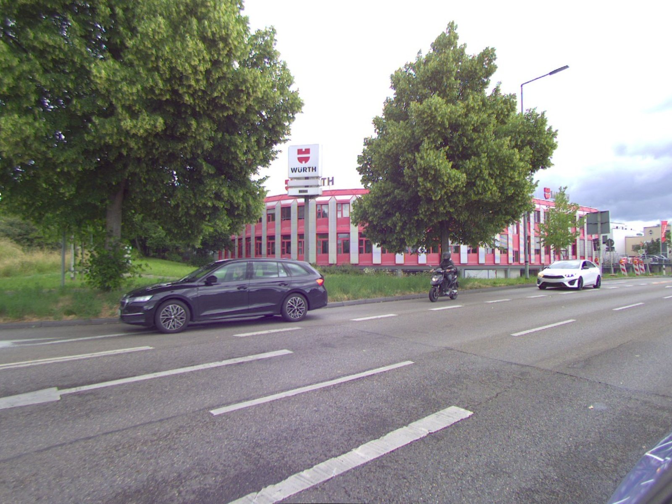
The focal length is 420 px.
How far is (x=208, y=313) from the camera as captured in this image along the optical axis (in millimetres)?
8439

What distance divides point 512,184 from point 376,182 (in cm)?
573

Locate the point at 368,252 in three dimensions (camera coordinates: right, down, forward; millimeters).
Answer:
(3030, 38, 39609)

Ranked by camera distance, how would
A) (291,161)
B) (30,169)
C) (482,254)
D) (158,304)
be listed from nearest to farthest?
1. (158,304)
2. (30,169)
3. (291,161)
4. (482,254)

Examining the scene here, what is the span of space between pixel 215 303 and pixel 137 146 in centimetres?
386

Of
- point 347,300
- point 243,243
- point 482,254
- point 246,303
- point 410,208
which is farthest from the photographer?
point 243,243

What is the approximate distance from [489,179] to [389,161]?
450 centimetres

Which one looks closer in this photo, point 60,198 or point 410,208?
point 60,198

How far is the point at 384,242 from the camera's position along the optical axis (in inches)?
763

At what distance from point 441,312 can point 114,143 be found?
8996 mm

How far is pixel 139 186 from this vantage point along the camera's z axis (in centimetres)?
1078

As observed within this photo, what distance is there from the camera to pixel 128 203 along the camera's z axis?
12310 millimetres

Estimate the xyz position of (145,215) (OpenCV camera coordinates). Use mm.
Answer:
(-6013, -1109, 12980)

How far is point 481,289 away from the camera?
1878 cm

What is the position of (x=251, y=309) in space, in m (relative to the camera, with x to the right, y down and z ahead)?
(-1.82, 1.20, 8.94)

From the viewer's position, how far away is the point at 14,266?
2325 cm

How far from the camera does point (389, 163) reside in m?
20.3

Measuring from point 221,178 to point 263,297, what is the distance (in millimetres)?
4404

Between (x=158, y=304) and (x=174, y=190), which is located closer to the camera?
(x=158, y=304)

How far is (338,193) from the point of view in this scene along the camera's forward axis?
40.5m

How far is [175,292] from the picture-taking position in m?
8.13

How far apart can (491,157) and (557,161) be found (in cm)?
420

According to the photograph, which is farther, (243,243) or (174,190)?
(243,243)
